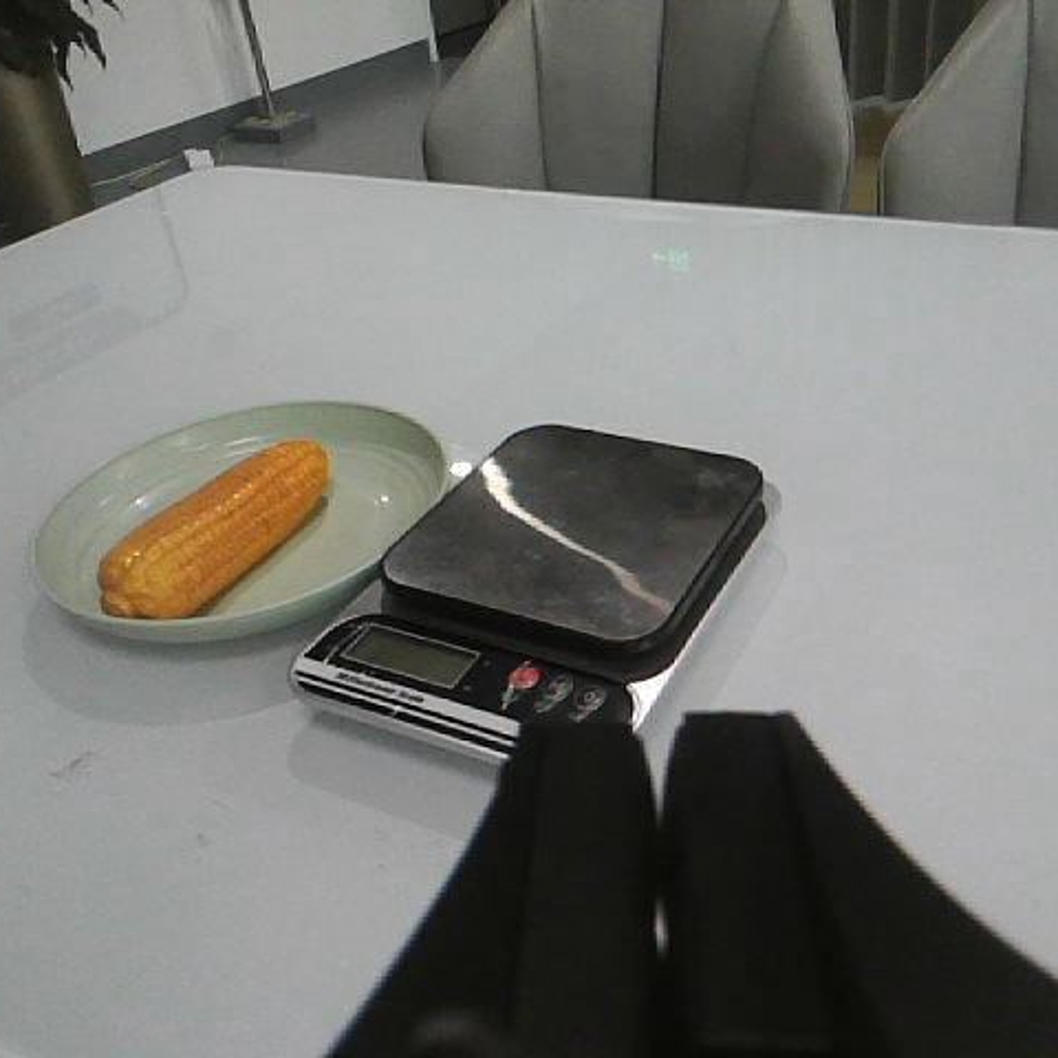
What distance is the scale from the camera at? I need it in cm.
43.9 cm.

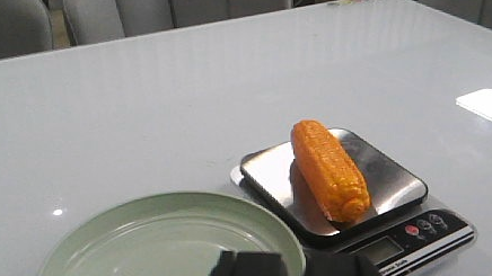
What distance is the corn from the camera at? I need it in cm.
43.7 cm.

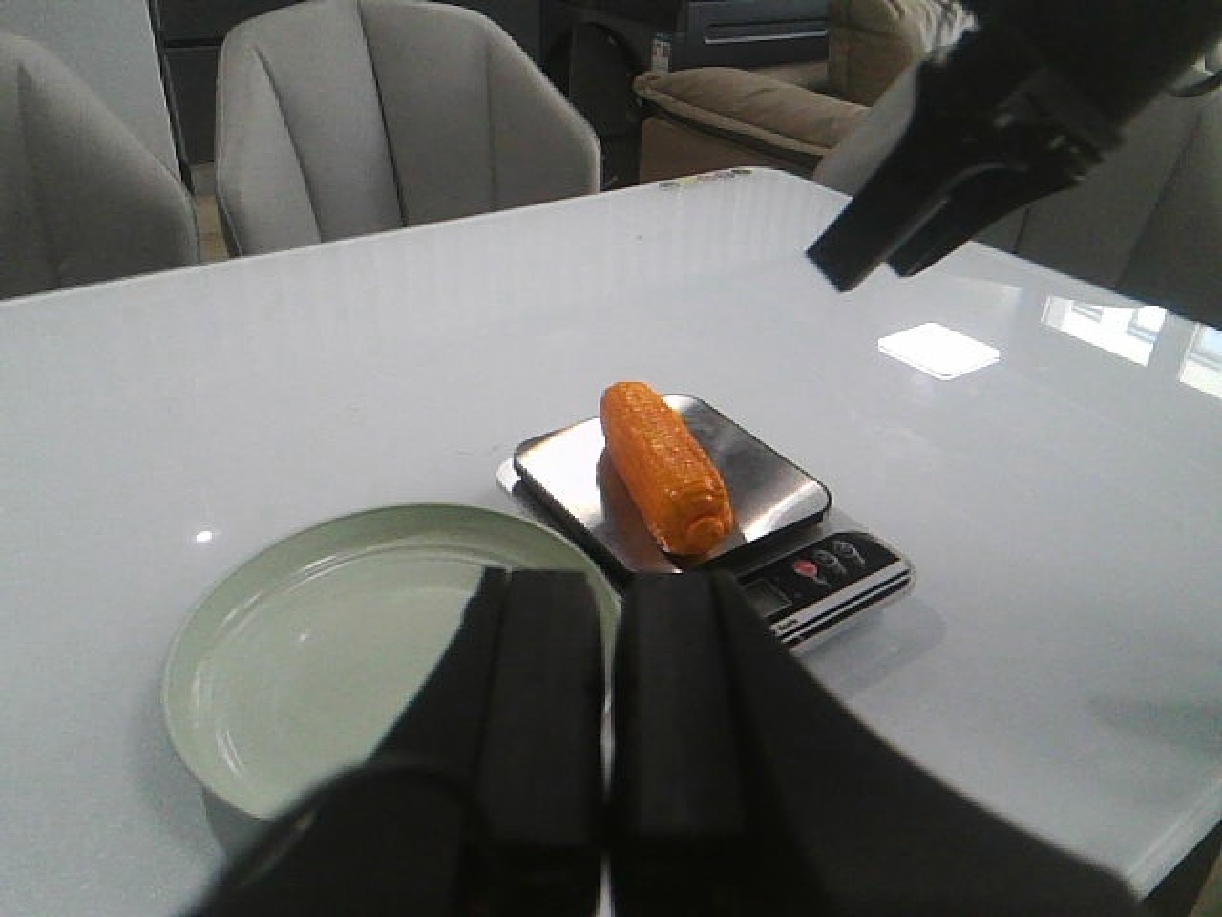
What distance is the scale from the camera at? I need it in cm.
47.3 cm.

